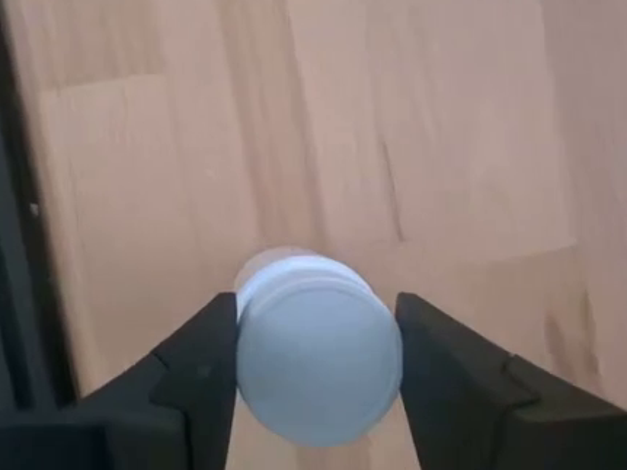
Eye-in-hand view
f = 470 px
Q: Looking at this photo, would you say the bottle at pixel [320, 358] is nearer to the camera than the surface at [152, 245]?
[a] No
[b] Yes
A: [b] Yes
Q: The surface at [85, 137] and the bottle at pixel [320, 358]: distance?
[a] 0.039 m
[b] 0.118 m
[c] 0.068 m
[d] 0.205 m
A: [b] 0.118 m
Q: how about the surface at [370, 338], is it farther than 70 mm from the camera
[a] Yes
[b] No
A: [a] Yes
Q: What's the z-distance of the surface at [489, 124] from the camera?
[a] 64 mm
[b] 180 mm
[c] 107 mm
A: [b] 180 mm
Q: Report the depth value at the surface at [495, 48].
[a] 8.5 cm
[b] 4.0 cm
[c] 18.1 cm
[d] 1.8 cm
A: [c] 18.1 cm
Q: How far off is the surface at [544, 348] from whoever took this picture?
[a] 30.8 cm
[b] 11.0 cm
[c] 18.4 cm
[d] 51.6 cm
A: [c] 18.4 cm
